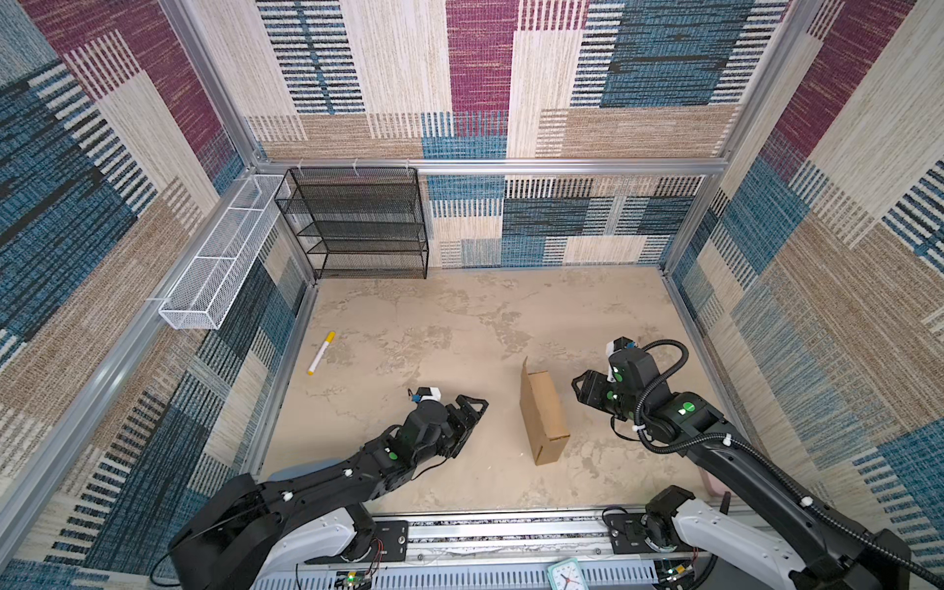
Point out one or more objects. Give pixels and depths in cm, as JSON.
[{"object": "white wire mesh basket", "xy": [205, 293], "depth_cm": 71.8}, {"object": "black wire mesh shelf", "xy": [353, 222], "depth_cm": 112.6}]
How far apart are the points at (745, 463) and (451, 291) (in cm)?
85.9
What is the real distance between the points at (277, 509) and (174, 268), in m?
0.514
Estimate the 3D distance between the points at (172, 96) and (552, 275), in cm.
103.0
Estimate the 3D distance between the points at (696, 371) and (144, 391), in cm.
122.4
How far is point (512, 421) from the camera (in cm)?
89.4
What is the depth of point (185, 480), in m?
0.720
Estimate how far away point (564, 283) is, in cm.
121.3
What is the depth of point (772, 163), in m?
0.840
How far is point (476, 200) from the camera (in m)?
1.090
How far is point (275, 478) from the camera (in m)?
0.803
